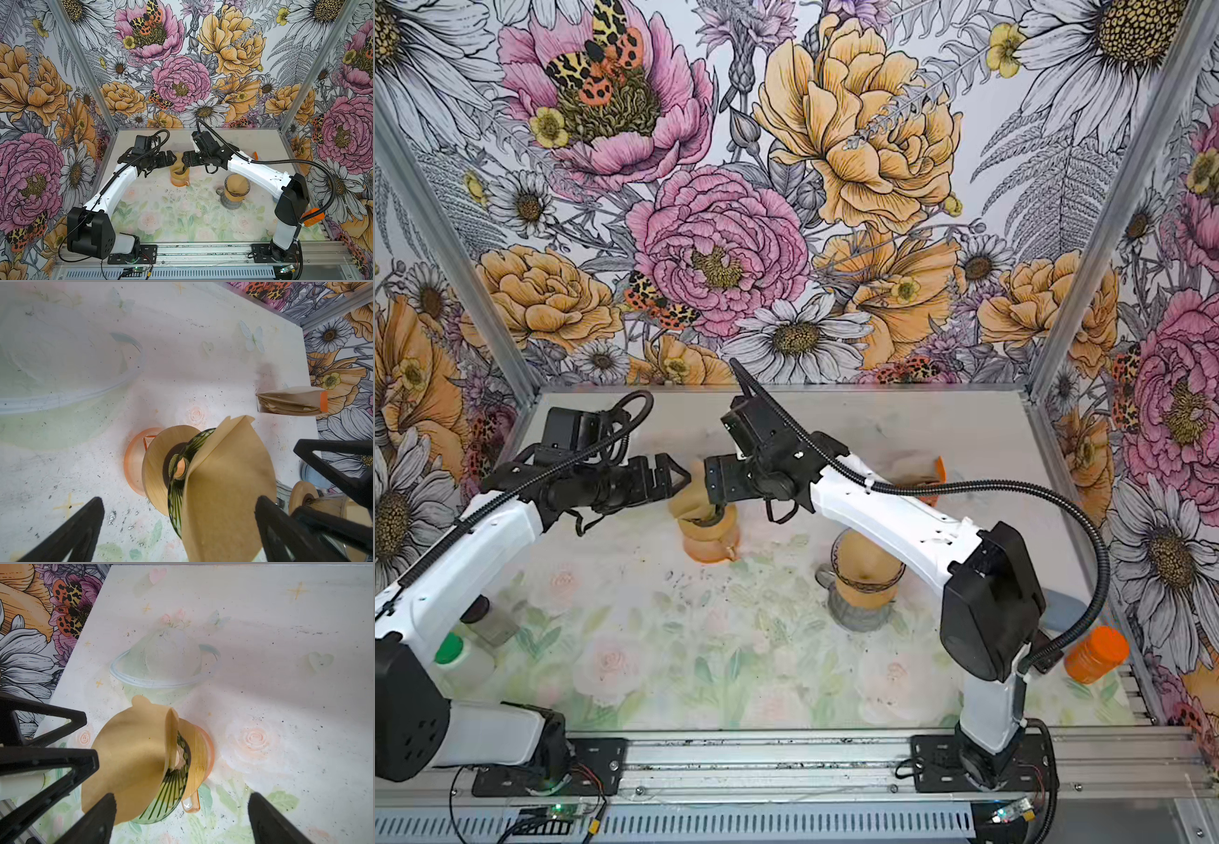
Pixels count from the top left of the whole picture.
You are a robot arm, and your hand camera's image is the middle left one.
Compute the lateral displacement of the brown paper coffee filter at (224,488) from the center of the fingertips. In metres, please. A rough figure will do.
0.04 m right or so.

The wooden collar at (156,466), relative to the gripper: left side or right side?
The wooden collar at (156,466)? left.

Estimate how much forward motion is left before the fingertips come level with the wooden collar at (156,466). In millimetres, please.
About 70 mm along the axis.

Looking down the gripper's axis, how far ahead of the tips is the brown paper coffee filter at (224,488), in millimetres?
45 mm forward.

